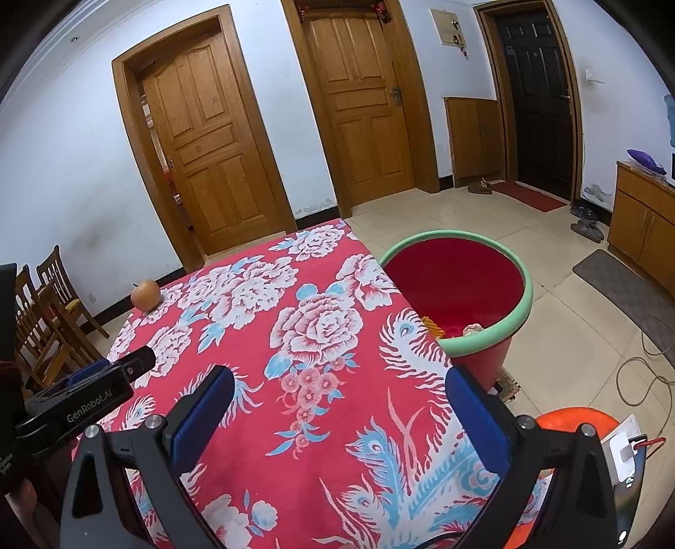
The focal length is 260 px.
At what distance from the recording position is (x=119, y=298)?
172.1 cm

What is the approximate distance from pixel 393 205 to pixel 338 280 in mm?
1895

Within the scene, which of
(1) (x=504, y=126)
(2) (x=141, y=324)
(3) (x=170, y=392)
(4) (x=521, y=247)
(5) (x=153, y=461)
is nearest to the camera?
(5) (x=153, y=461)

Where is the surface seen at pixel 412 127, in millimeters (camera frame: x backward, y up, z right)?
(-1906, 1487, 660)

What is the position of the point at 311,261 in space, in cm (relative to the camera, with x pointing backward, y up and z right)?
(-43.1, 5.4, -4.5)

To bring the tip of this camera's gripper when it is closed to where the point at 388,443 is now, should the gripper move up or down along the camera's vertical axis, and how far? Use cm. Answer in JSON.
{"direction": "down", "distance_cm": 7.9}

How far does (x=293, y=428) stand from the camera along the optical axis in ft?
0.663

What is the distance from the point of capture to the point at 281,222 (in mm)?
2081

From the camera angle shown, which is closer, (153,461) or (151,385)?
(153,461)

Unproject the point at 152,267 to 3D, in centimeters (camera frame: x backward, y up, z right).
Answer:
(-173.0, 21.3, -153.8)

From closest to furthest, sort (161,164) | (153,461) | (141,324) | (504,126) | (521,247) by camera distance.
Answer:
(153,461)
(141,324)
(521,247)
(161,164)
(504,126)

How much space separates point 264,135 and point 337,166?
1.977ft

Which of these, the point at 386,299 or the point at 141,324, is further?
the point at 141,324

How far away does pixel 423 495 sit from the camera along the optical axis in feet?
0.439

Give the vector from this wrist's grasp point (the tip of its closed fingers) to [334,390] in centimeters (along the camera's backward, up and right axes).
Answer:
(-9.7, -5.2, -0.5)

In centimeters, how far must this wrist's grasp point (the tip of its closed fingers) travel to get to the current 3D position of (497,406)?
7.9

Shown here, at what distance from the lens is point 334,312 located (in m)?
0.315

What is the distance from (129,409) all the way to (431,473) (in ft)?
1.210

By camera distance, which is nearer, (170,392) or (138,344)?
(170,392)

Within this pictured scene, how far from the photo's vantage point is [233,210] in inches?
77.71

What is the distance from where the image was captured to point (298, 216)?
1.928 metres

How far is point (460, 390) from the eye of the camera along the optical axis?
0.312ft

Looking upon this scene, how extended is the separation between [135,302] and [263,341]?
13.97 inches

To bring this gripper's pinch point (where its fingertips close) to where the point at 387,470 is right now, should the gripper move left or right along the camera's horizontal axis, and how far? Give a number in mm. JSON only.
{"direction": "right", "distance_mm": 35}

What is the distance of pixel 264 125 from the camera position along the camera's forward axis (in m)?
1.473

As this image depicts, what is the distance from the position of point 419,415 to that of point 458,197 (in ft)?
7.264

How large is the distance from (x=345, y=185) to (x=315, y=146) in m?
0.400
